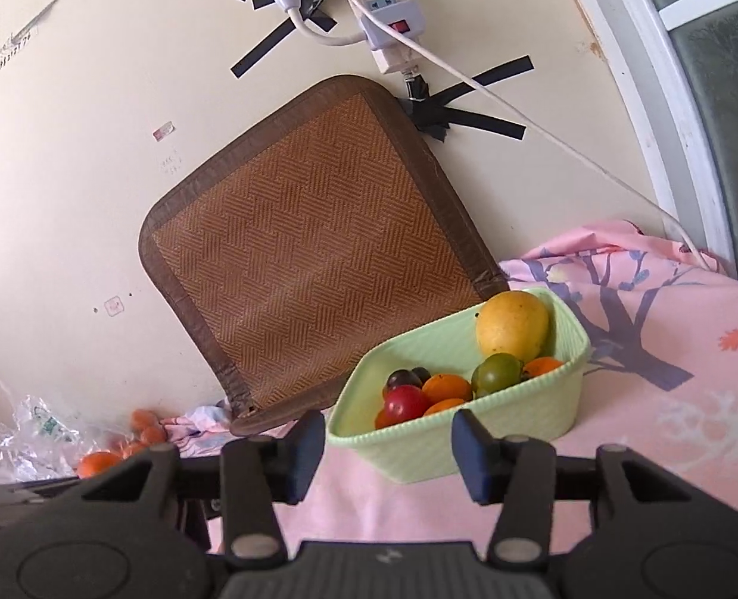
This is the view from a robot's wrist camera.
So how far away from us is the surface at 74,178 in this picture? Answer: 53.8 cm
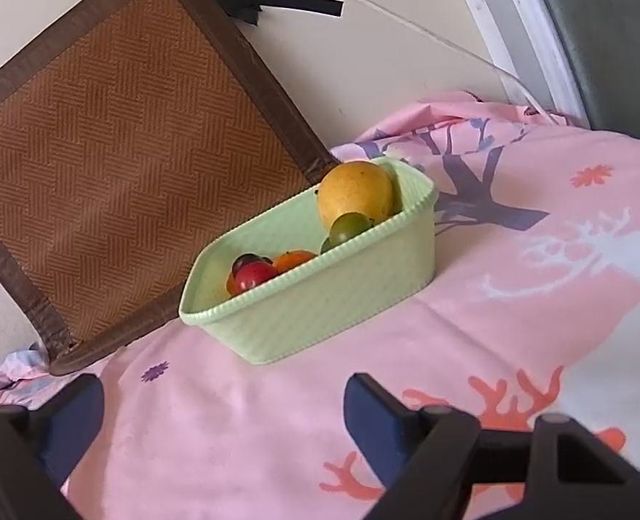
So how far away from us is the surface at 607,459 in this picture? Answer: 7.4 cm
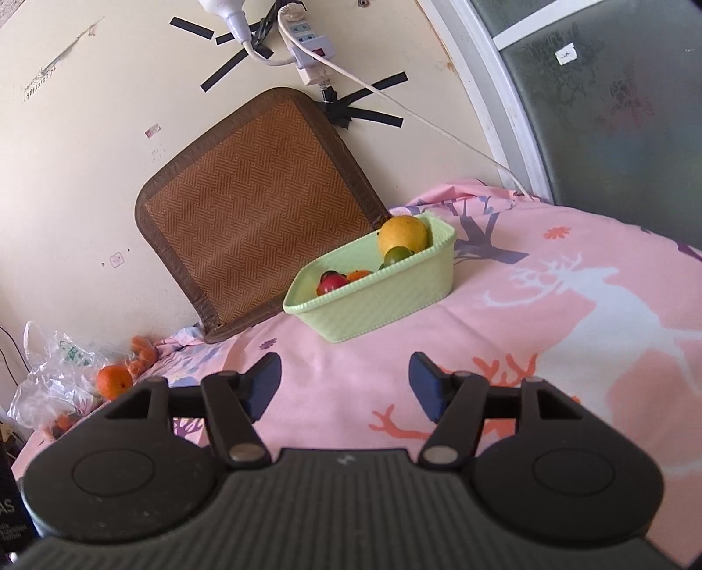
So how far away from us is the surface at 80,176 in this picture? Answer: 48.6 cm
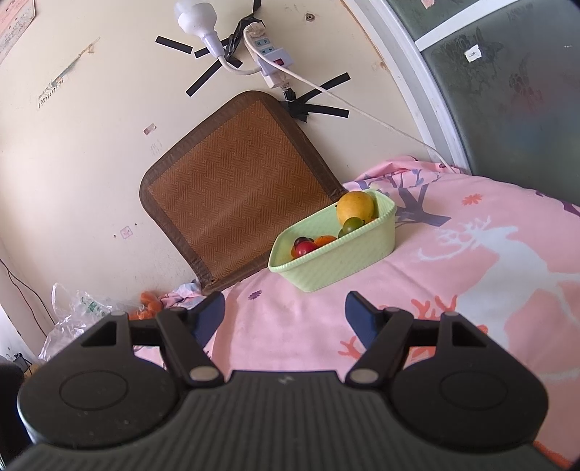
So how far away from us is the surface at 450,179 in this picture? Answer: 38.1 cm
